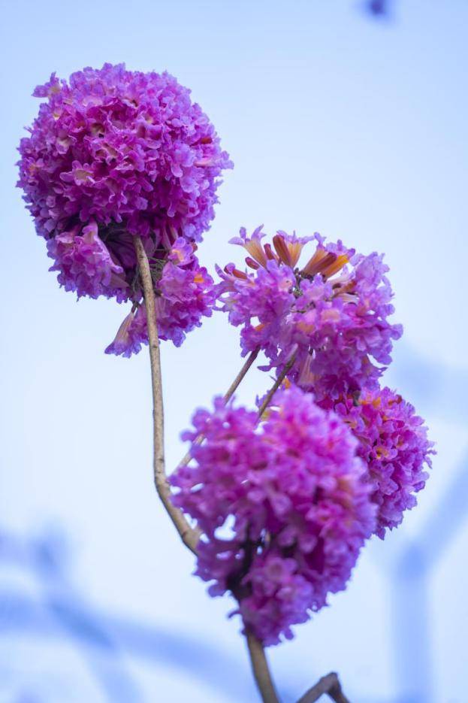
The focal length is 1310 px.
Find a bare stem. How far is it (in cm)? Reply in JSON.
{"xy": [159, 407], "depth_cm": 97.3}
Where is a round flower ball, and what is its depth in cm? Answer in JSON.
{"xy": [276, 508], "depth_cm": 79.6}
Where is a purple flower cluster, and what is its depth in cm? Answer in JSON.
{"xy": [124, 186], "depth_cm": 104.6}
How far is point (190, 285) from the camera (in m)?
1.08
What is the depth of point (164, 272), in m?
1.08
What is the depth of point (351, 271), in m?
1.02
